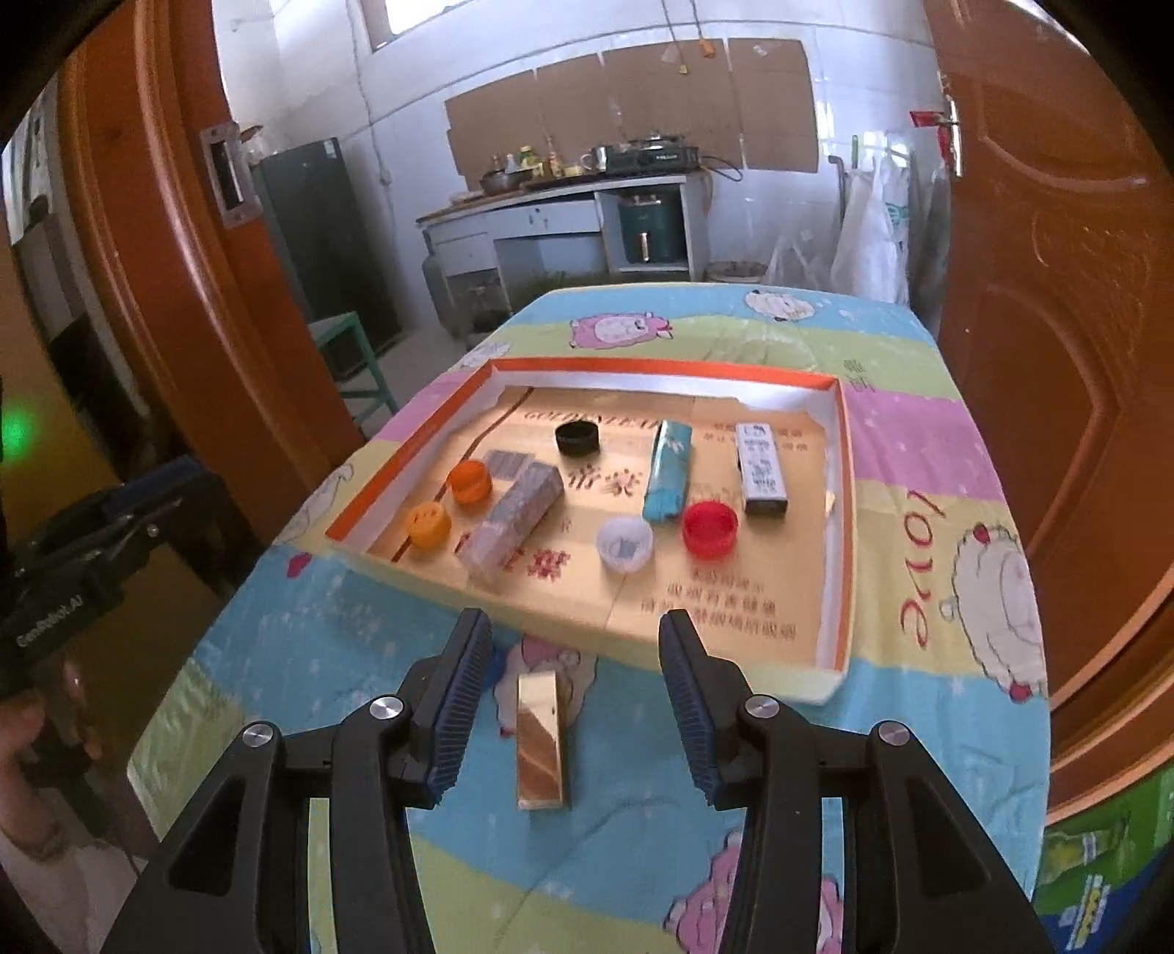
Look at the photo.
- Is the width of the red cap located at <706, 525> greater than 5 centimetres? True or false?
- False.
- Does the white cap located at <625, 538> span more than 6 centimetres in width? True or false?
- False.
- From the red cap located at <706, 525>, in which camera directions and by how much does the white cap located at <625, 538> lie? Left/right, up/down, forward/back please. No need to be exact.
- Left 4 centimetres, down 1 centimetre, forward 0 centimetres.
